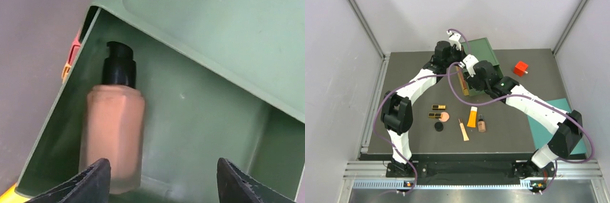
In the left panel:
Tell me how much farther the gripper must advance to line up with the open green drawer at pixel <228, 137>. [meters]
0.08
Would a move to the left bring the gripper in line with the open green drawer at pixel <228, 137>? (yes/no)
no
